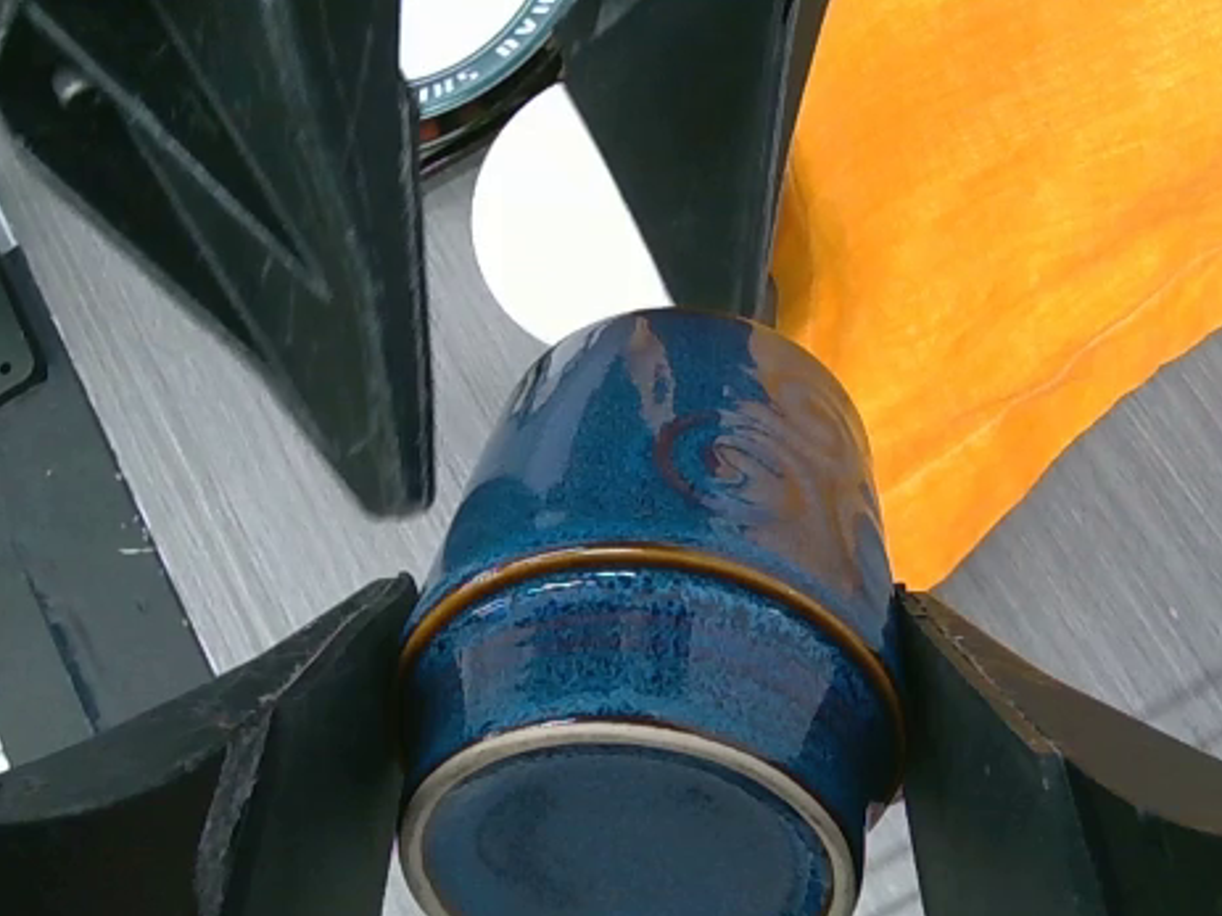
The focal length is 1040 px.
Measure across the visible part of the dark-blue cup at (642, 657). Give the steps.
Real size ≈ 5.5 cm
Edge pixels: (405, 657), (893, 657)
Size in the image = 893 - 405 = 488 px
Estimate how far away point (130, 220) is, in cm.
14.5
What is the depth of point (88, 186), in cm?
14.2
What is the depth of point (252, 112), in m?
0.129
